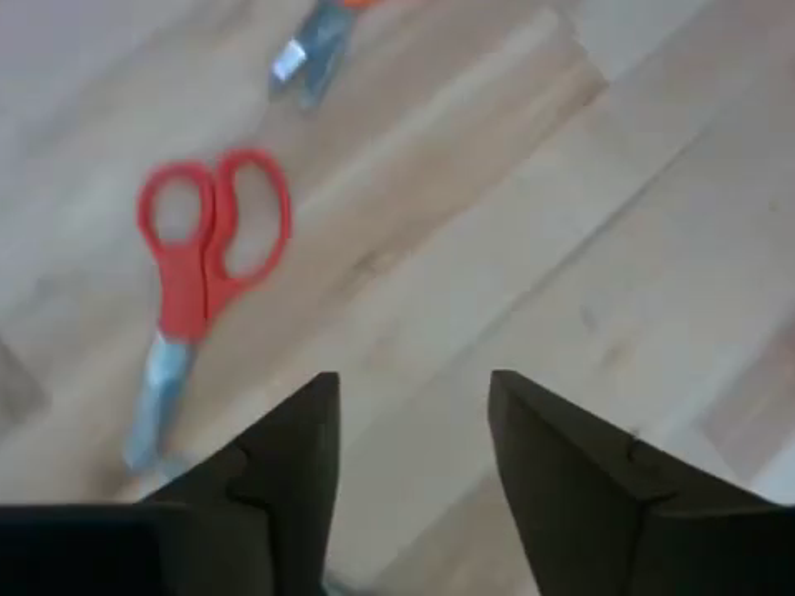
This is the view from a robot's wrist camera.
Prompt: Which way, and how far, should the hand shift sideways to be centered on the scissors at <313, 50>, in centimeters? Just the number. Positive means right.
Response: -3.6

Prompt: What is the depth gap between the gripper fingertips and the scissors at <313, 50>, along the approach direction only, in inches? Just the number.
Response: 5.8

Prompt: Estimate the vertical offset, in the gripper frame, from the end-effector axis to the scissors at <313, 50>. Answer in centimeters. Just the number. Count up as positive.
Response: 7.8

